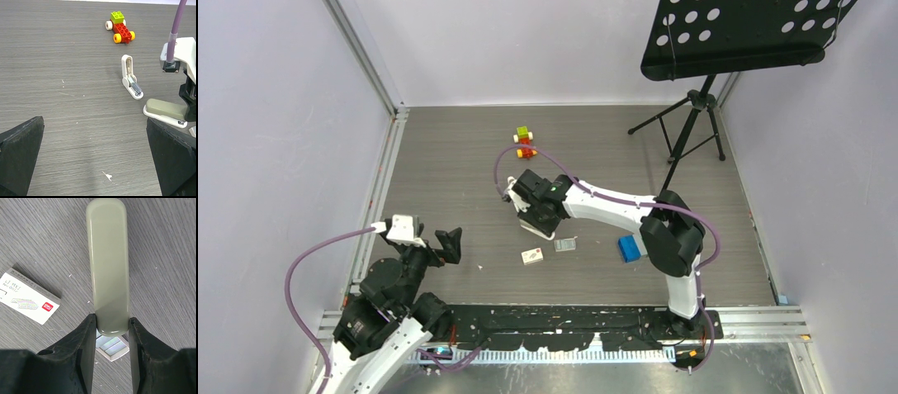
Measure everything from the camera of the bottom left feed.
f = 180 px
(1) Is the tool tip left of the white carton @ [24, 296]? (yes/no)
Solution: No.
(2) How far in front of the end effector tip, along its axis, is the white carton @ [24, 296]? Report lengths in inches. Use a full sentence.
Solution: The along-axis distance from the fingertips to the white carton @ [24, 296] works out to 0.9 in.
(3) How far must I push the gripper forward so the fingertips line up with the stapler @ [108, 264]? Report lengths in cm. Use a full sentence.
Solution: In the pointing direction, the distance still to close between the jaws and the stapler @ [108, 264] is 1.6 cm.
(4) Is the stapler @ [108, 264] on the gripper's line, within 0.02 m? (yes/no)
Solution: No.
